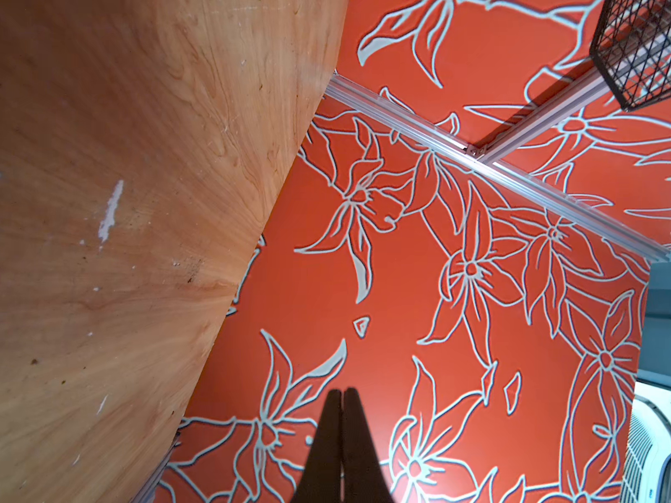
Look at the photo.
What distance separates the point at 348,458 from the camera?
6.8 cm
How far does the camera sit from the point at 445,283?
63.3 cm
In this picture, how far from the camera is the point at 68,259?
11.7 cm
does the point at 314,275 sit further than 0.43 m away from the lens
yes
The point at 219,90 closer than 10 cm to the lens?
no
